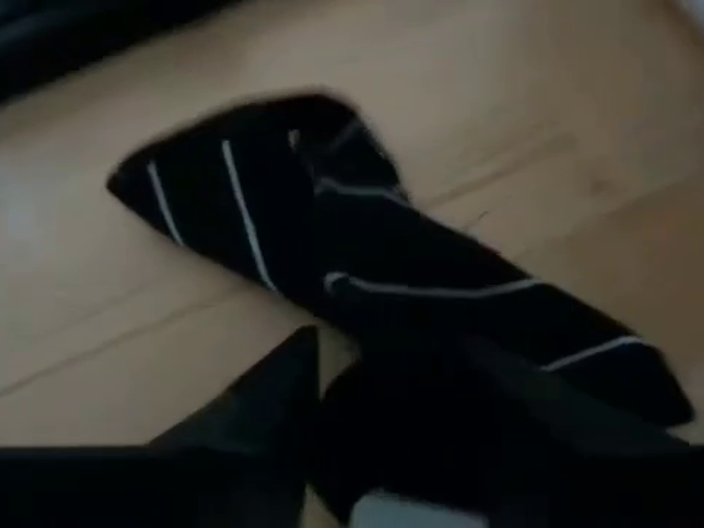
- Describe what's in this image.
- A dark piece of fabric with thin light stripes lies folded or crossed over itself on a light wooden surface, with dark gripper parts at the bottom of the frame.
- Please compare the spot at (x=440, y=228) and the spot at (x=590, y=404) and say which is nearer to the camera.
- the spot at (x=590, y=404)
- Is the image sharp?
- No, it's rather blurry and dim.
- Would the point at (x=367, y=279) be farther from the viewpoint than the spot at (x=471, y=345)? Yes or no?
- yes
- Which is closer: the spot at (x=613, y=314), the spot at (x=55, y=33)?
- the spot at (x=613, y=314)
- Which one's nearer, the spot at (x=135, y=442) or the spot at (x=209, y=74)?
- the spot at (x=135, y=442)
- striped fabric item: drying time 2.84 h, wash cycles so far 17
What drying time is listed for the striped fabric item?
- It's listed as 2.84 h.
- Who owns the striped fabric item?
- Can't tell from the photo.
